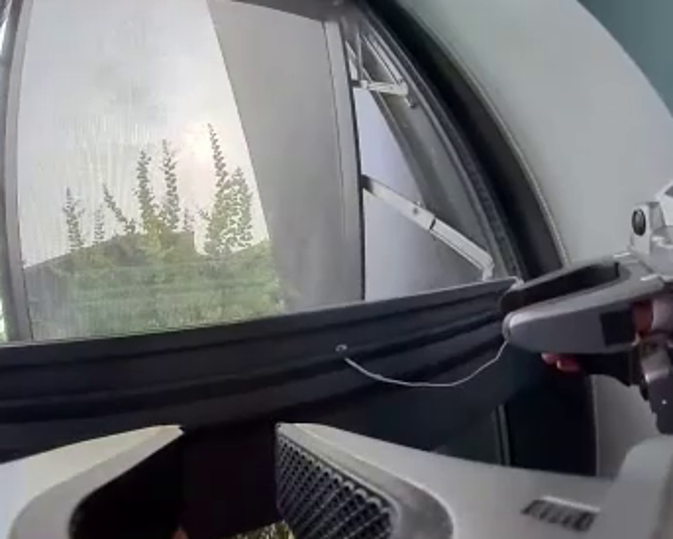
Q1. How far does the camera sit from the surface at (x=381, y=269)?
A1. Around 635 mm.

Q2. Please estimate how far the insect screen @ (x=171, y=151) lies from the surface at (x=381, y=269).
A2. Close to 465 mm.

Q3. Estimate how far from the lens the surface at (x=161, y=322) is.
A3. Its depth is about 442 mm.

Q4. Which one's nearer, the surface at (x=205, y=132) or the surface at (x=367, y=236)?
A4. Going with the surface at (x=205, y=132).

